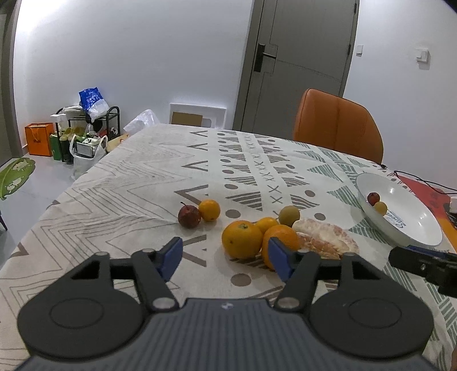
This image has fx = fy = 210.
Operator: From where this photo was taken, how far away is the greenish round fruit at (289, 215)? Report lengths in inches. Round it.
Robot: 10 inches.
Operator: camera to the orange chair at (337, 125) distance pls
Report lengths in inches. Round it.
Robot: 31 inches.
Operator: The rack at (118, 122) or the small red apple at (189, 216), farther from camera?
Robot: The rack.
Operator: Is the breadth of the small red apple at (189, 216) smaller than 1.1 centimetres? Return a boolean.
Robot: False
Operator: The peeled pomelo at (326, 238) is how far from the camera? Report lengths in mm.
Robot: 216 millimetres.
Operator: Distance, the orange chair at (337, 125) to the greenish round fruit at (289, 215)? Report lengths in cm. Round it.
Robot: 72 centimetres.
